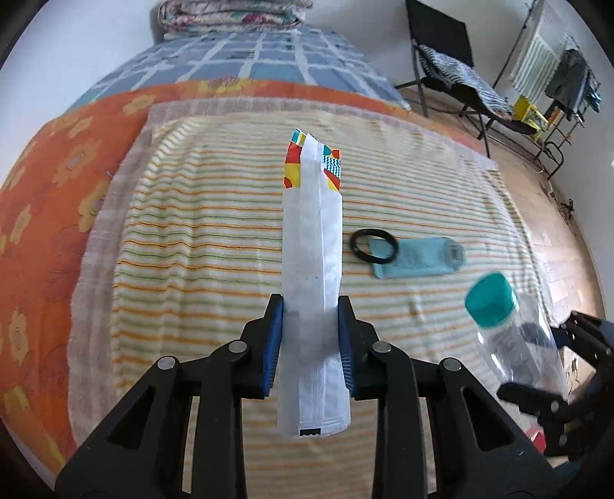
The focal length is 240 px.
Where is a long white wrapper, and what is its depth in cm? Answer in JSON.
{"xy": [313, 276], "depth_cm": 11.4}
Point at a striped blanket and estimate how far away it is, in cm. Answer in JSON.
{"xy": [192, 245], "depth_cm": 16.6}
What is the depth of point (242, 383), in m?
0.062
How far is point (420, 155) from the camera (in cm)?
29.3
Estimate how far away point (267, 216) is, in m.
0.192
